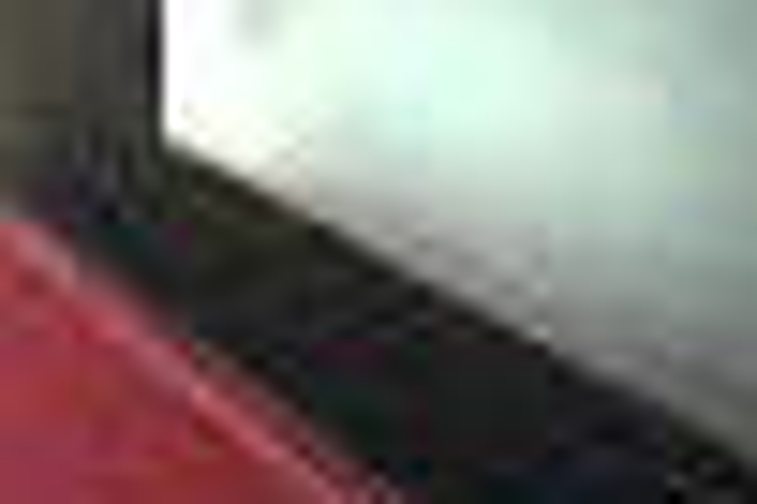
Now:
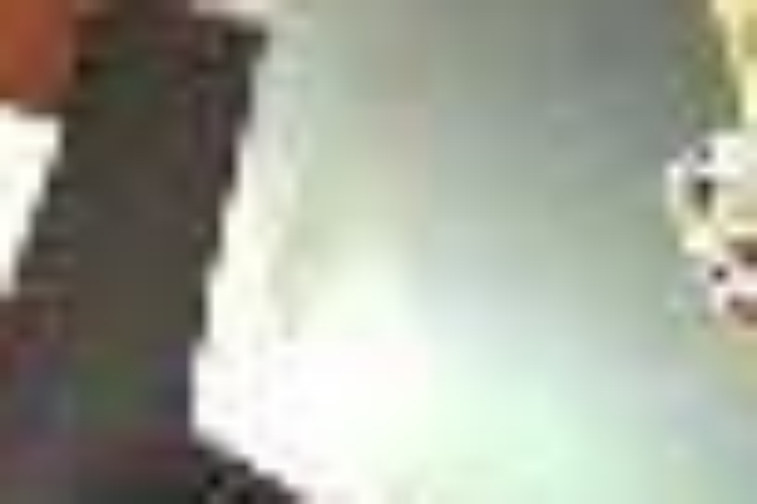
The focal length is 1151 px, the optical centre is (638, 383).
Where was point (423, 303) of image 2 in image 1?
[459, 6]
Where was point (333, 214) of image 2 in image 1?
out of view
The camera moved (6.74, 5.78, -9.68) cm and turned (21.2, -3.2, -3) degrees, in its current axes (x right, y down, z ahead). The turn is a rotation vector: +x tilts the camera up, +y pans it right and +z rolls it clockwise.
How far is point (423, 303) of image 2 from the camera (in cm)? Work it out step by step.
In image 1: (459, 6)
Lens distortion: too large to triangulate
Depth ≈ 58.7 cm
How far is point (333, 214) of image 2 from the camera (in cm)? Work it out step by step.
In image 1: out of view, so can't triangulate
Depth ≈ 66.4 cm
